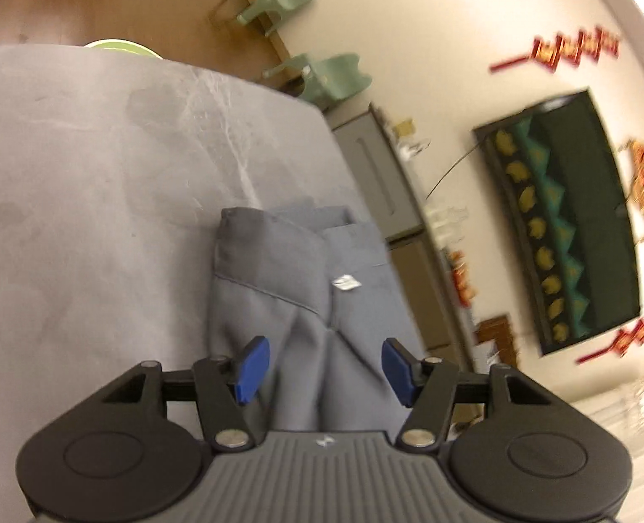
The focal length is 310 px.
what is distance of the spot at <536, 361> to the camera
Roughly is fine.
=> Close to 1.6 m.
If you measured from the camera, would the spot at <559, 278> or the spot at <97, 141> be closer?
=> The spot at <97, 141> is closest.
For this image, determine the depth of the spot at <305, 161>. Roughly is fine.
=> 0.4 m, roughly.
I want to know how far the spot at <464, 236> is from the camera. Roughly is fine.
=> Approximately 1.6 m.
